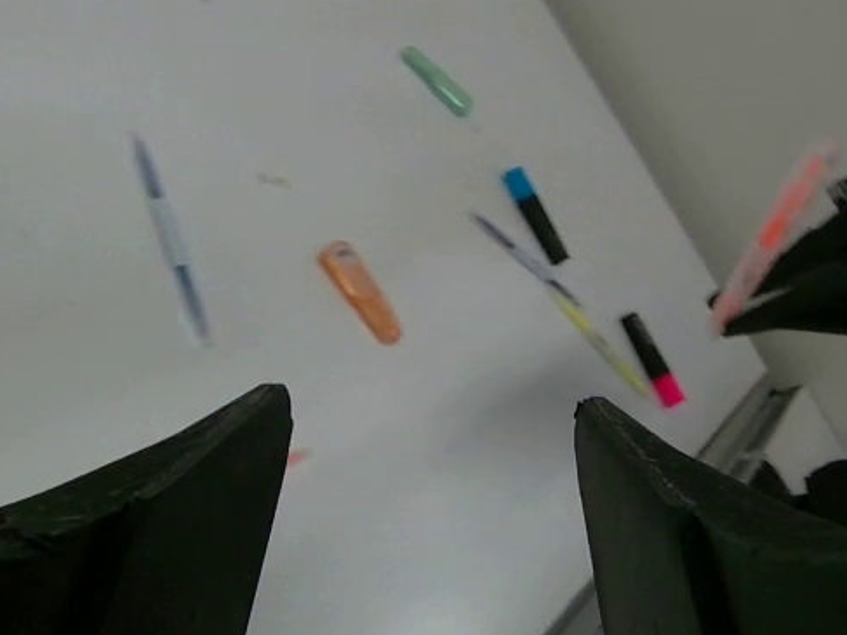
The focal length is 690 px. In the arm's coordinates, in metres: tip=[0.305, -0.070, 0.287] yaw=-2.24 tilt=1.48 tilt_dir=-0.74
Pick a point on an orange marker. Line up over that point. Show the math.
Orange marker: at (341, 261)
Where the gripper would land: (119, 600)
Offset right in the picture ≈ 0.088 m
Offset up in the picture ≈ 0.244 m
Picture right, in the arm's axes = (cos(yaw), sin(yaw)) = (cos(-2.24), sin(-2.24)) = (-0.620, -0.784)
Picture up, in the arm's axes = (-sin(yaw), cos(yaw)) = (0.784, -0.620)
Move = offset right × picture right + offset up × picture up = 0.088 × (-0.620, -0.784) + 0.244 × (0.784, -0.620) = (0.137, -0.220) m
Target = tip + move = (0.305, -0.070) + (0.137, -0.220) = (0.442, -0.290) m
Distance to move = √(0.137² + (-0.220)²) = 0.259 m
Lined up before moving (within 0.02 m)? 0.259 ≥ 0.02, so no
